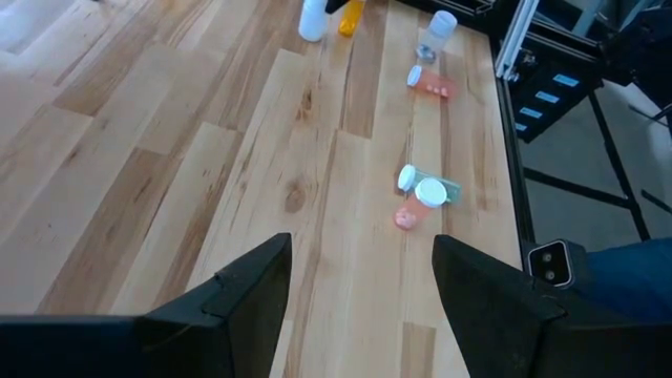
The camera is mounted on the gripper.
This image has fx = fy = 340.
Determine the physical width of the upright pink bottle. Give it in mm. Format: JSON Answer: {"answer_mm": 22}
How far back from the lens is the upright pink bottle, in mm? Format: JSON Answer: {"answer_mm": 296}
